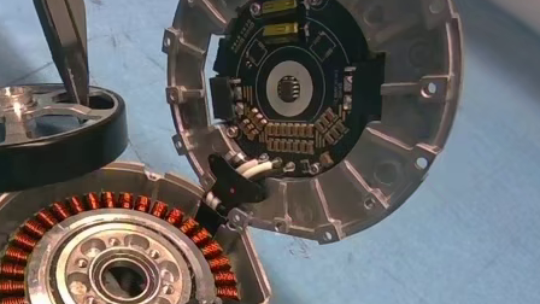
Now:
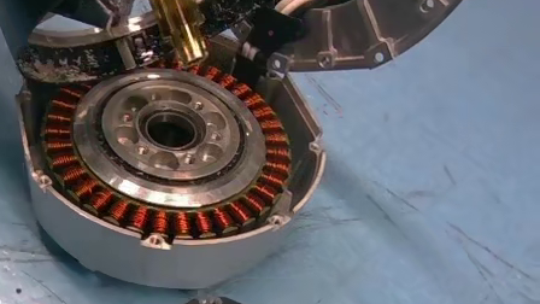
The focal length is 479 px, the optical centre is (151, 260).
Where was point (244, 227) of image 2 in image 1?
out of view
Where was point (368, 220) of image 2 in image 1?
out of view
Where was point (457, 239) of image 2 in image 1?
out of view
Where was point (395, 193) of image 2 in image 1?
out of view
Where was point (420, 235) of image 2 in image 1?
out of view
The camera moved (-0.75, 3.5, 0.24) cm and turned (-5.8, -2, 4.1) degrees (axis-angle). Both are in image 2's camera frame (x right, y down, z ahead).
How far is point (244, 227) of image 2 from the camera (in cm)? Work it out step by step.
In image 1: out of view, so can't triangulate
Depth: about 14.1 cm
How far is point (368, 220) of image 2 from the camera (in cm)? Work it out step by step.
In image 1: out of view, so can't triangulate
Depth: about 18.1 cm
